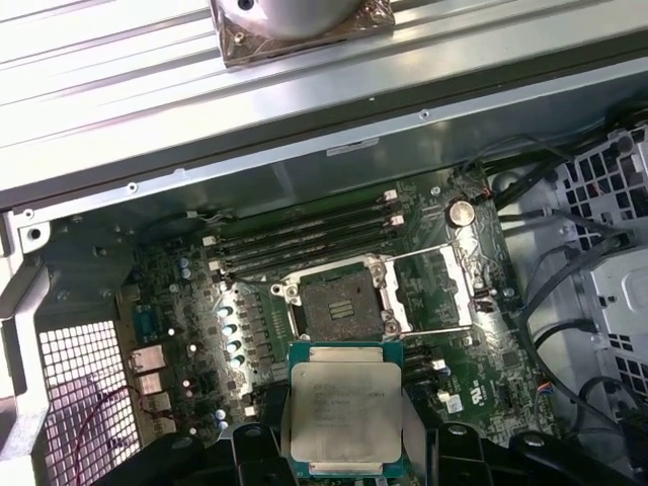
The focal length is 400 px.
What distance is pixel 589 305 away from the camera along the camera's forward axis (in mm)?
252

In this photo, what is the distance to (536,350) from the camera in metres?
0.311

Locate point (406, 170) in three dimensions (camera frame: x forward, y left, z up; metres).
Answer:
(0.317, -0.067, 0.061)

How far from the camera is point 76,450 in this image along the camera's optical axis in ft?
0.718

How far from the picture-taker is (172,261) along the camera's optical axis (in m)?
0.330

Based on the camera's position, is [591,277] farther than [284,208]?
No

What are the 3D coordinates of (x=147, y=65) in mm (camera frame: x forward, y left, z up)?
(367, 161, 168)

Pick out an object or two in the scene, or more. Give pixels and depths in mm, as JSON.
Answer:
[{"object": "cpu cover", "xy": [396, 313], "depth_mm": 314}]

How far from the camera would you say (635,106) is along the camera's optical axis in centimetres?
26.2

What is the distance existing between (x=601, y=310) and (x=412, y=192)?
0.155 metres

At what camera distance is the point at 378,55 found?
0.362 metres

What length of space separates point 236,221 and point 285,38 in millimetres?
170

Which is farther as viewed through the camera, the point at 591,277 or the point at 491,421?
the point at 491,421

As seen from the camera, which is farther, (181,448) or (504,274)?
(504,274)

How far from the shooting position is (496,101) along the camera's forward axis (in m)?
0.183

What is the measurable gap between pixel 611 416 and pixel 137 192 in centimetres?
39.3

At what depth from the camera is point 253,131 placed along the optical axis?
18.3 cm

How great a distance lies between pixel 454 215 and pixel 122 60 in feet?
1.079
